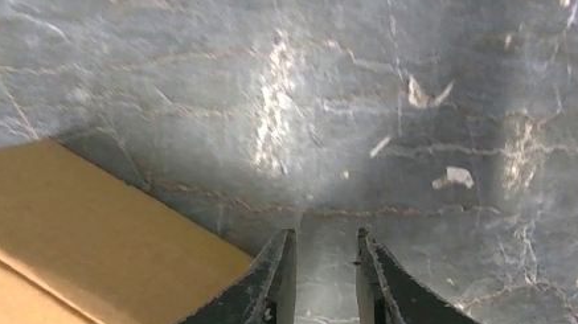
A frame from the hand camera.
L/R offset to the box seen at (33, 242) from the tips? left by 6.9 cm
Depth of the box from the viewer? 12.2 cm
